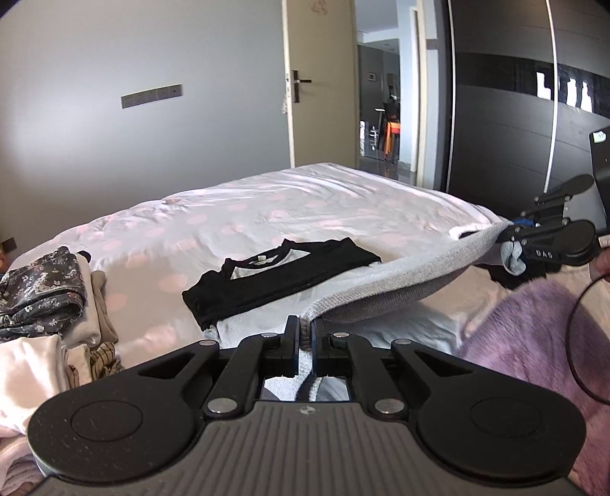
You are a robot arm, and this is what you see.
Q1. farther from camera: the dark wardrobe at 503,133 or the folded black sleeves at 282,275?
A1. dark wardrobe

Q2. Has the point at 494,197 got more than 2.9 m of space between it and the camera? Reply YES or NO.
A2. NO.

